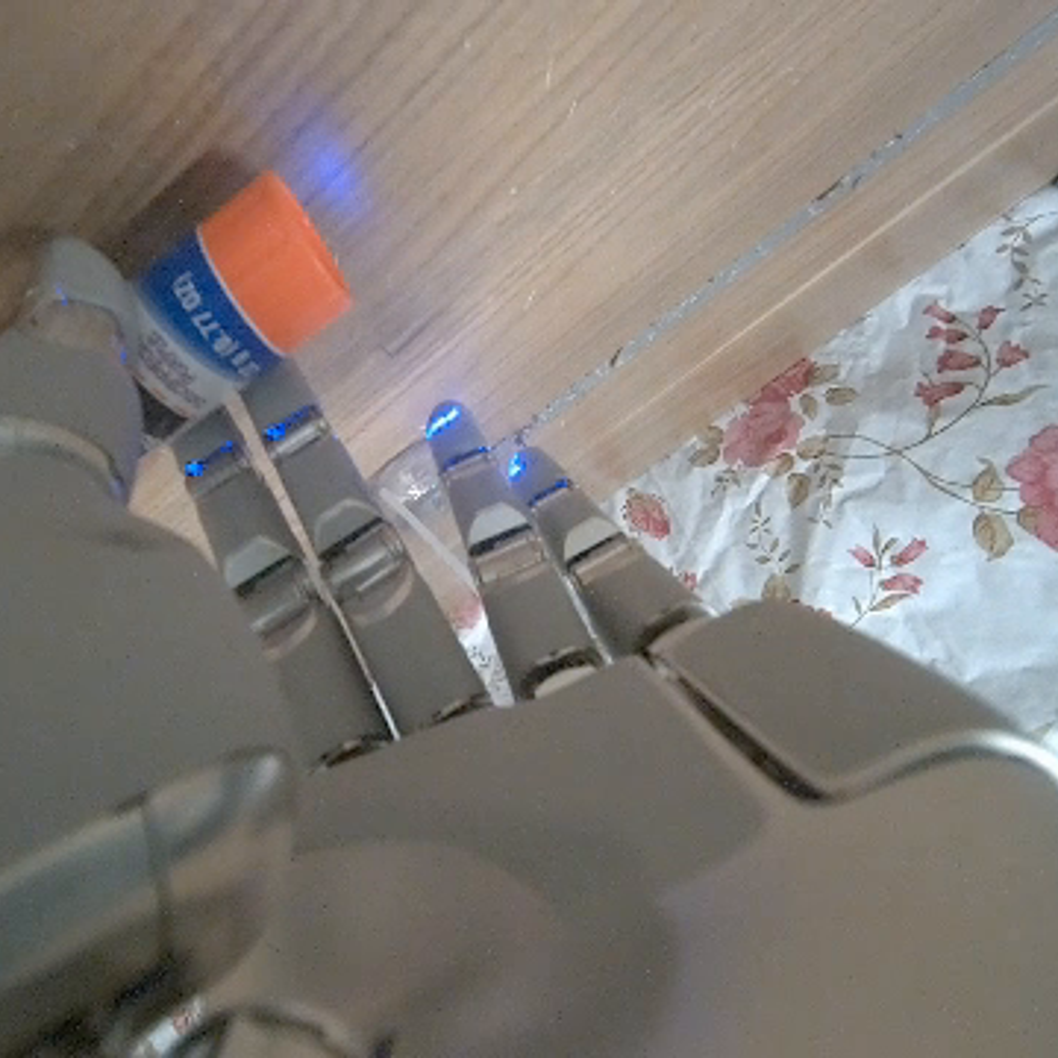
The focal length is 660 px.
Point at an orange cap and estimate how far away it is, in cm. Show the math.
Pixel: (263, 245)
Edge pixels: (232, 292), (318, 235)
Span in pixels = sqrt((318 - 232)^2 + (292 - 235)^2) = 103 px
True span ≈ 1.8 cm
Distance = focal length * true span / span in pixels = 660 * 1.8 / 103 = 11.5 cm
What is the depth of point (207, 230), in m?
0.12
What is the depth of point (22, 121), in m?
0.11
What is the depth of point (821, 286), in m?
0.40
